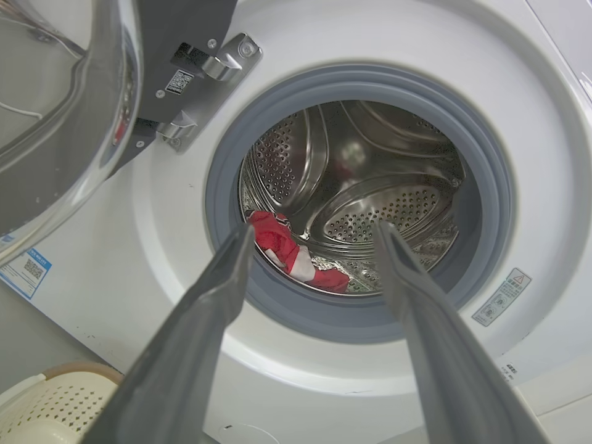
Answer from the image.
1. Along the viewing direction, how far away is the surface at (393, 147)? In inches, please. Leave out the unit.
25.7
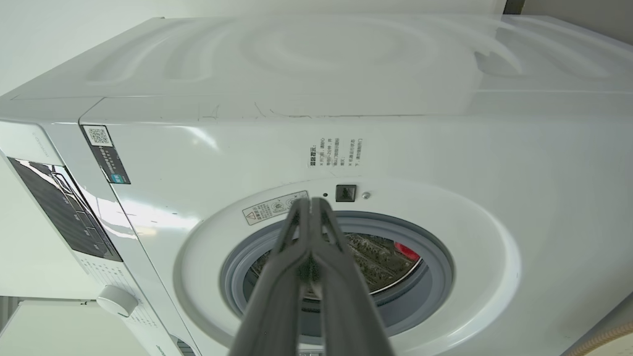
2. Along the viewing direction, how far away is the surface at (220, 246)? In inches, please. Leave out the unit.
15.2
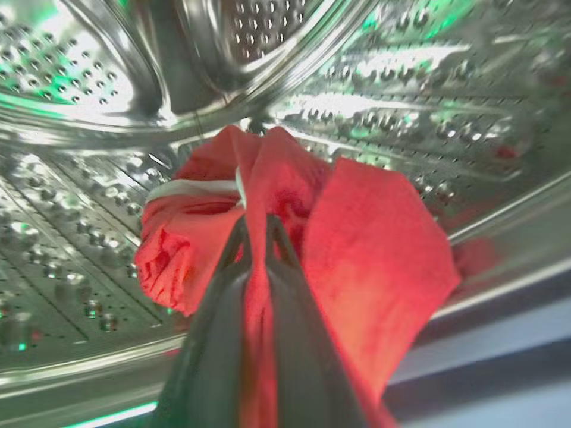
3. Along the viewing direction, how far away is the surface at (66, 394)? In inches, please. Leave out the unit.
4.9
